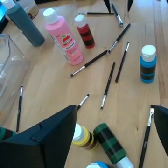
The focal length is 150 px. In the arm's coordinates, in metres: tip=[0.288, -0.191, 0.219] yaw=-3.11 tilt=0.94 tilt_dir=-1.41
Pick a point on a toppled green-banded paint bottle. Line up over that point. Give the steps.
Toppled green-banded paint bottle: pixel (111, 145)
Spot straight below the gripper: (126, 155)
Offset right in the picture ≈ -0.026 m
Offset up in the picture ≈ 0.018 m
Picture right, in the arm's axes = (cos(yaw), sin(yaw)) = (cos(-3.11), sin(-3.11)) = (-1.000, -0.032)
Picture up, in the arm's axes = (-sin(yaw), cos(yaw)) = (0.032, -1.000)
Move = offset right × picture right + offset up × picture up = -0.026 × (-1.000, -0.032) + 0.018 × (0.032, -1.000) = (0.027, -0.017) m
Target = tip + move = (0.288, -0.191) + (0.027, -0.017) = (0.315, -0.208) m
Distance to move = √(0.027² + (-0.017)²) = 0.032 m
Lined up before the move (within 0.02 m)? 0.032 ≥ 0.02, so no
